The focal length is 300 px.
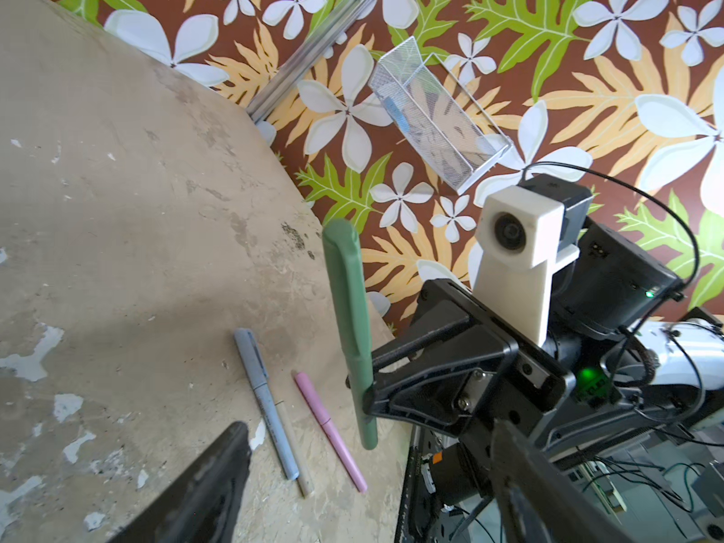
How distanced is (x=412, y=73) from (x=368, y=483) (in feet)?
2.339

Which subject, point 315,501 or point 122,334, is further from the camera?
point 315,501

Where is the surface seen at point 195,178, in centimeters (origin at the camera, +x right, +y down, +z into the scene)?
(-21.7, -11.4, 40.3)

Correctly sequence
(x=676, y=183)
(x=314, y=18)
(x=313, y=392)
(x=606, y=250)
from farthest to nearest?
1. (x=314, y=18)
2. (x=676, y=183)
3. (x=313, y=392)
4. (x=606, y=250)

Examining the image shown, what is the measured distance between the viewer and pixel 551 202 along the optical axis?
141 mm

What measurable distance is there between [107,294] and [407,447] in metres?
0.420

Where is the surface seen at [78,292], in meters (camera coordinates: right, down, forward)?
(-0.197, 0.014, 0.217)

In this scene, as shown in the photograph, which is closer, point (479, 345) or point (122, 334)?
point (479, 345)

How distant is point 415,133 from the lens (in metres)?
0.602

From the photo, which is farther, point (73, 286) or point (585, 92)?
point (585, 92)

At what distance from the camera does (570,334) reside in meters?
0.217

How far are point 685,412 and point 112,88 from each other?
718 millimetres

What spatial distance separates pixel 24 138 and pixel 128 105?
0.158 metres

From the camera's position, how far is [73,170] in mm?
266

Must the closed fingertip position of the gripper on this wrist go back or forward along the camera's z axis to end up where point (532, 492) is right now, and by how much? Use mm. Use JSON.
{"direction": "back", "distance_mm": 23}

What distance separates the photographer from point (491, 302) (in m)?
0.195

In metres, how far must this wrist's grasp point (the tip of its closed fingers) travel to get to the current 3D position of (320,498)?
0.246

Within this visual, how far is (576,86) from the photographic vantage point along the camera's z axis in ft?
1.899

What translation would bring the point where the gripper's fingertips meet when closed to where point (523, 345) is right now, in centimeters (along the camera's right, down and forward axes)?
(9.3, -0.9, 8.3)

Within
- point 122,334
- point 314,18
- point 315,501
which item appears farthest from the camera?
point 314,18

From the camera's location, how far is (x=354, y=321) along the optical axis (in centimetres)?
11.6

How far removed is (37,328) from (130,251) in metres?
0.093

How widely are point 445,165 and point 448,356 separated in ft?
1.684

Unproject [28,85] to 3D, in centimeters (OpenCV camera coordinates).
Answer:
(-29.7, -15.5, 27.7)

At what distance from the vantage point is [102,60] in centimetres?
38.2

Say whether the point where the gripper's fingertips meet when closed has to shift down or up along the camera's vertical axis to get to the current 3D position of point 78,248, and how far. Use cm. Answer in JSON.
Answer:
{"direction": "up", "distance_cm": 6.6}

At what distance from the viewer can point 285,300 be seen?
417mm
